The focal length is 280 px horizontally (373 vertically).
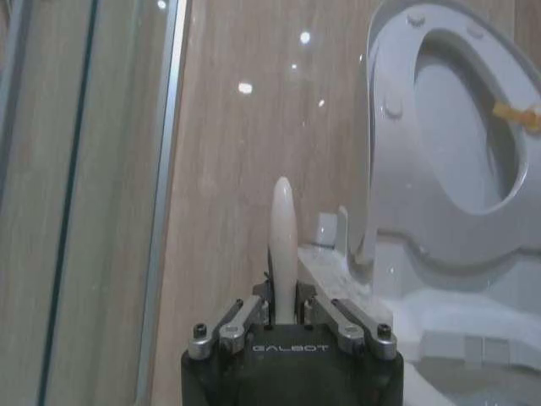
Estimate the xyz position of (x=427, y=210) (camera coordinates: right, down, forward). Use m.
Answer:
(0.251, 0.004, 0.439)

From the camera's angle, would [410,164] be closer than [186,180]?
Yes

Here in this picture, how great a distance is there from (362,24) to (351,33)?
0.156 ft

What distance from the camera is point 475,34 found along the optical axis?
570 millimetres

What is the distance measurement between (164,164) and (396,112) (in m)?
0.526

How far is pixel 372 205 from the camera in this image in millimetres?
428

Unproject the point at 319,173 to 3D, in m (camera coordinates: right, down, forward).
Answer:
(0.131, -0.068, 0.758)

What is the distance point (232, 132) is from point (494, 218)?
1.915ft

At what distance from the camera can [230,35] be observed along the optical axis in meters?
0.785

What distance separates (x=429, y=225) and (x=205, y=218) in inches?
19.63

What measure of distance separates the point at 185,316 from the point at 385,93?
0.570 meters

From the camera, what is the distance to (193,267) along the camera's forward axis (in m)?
0.683

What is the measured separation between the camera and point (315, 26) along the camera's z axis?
82.4 cm

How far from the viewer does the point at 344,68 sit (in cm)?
81.6

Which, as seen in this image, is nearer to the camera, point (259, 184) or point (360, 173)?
point (360, 173)

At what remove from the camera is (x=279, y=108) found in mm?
769

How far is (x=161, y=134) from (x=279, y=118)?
31.1 cm

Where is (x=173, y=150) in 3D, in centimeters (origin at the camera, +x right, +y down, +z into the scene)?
(-25.3, -11.0, 70.9)

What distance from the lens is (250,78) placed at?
2.533ft

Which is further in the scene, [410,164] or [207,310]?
[207,310]

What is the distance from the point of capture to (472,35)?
574 millimetres
